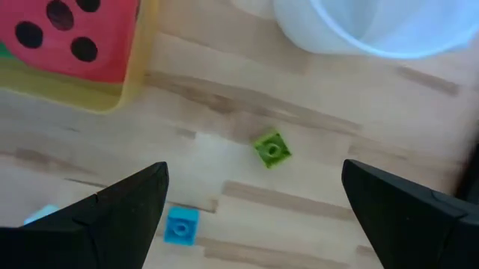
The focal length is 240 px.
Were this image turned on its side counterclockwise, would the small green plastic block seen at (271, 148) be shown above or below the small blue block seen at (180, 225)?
Above.
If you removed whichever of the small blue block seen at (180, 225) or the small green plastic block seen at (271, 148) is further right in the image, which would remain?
The small blue block.
